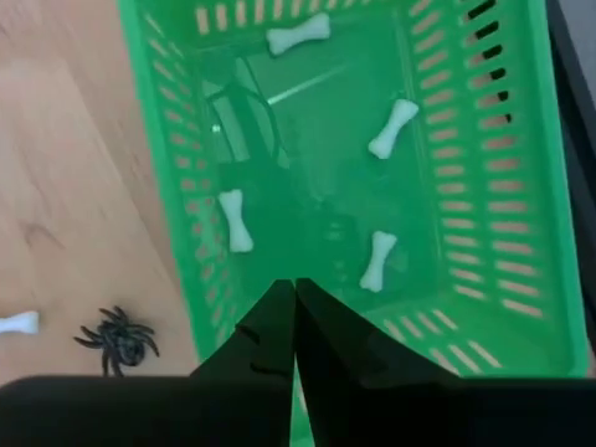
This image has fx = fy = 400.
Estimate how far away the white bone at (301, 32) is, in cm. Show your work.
Physical span ≈ 2.7 cm
Edge pixels: (269, 43), (329, 24)
Apparent span = √((329 - 269)² + (43 - 24)²) = 63 px
Distance = focal length × physical span / apparent span = 400 × 2.7 / 63 = 17.1 cm
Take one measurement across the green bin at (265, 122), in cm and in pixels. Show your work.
Physical span ≈ 12.9 cm
Edge pixels: (160, 188), (566, 188)
Apparent span = 566 - 160 = 406 px
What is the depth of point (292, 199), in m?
0.18
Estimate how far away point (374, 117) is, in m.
0.18
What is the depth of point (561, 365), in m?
0.14
